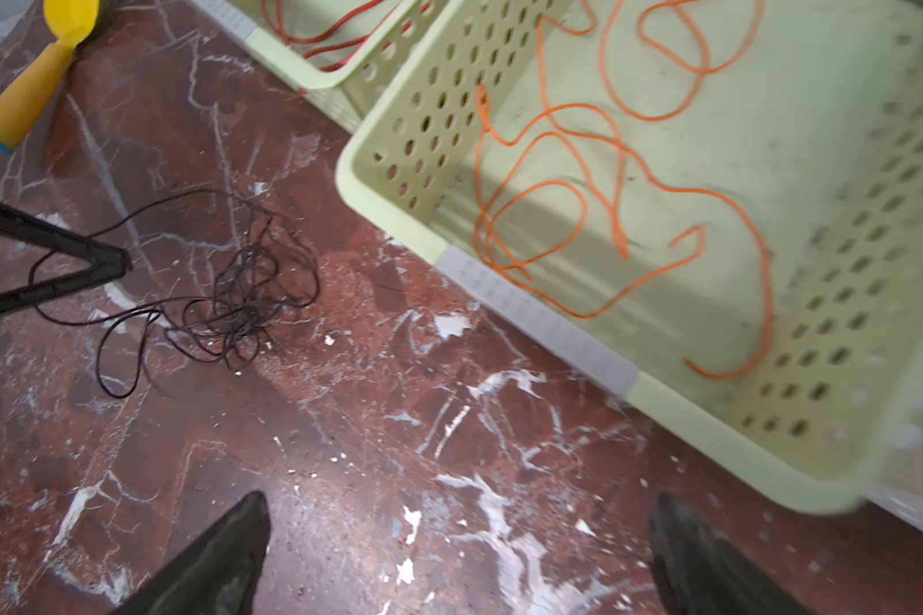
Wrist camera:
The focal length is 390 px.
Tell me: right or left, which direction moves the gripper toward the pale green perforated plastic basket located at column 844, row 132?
Right.

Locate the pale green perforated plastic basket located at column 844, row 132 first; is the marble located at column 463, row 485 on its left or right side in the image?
Left.

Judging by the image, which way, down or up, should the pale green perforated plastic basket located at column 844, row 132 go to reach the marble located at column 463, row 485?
Down.

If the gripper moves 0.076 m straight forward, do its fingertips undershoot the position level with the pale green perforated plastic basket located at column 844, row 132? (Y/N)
Y.

